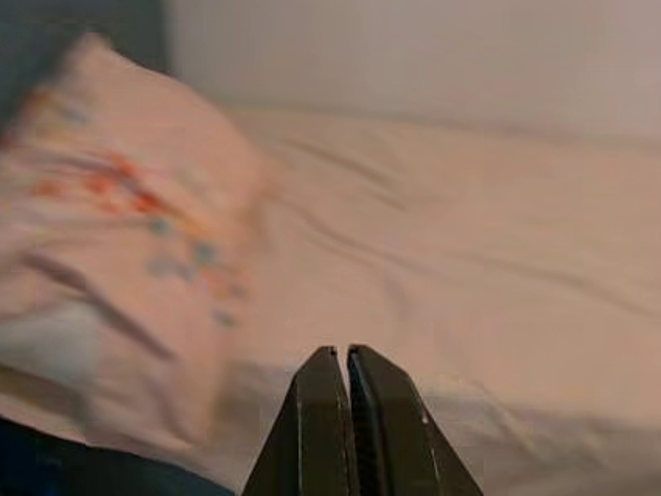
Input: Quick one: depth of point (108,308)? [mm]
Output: 599
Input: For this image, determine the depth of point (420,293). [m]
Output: 0.840
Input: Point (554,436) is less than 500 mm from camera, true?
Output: No
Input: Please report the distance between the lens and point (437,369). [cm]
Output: 71.6
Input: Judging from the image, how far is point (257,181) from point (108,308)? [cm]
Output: 41.0
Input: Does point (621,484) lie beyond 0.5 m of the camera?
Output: Yes
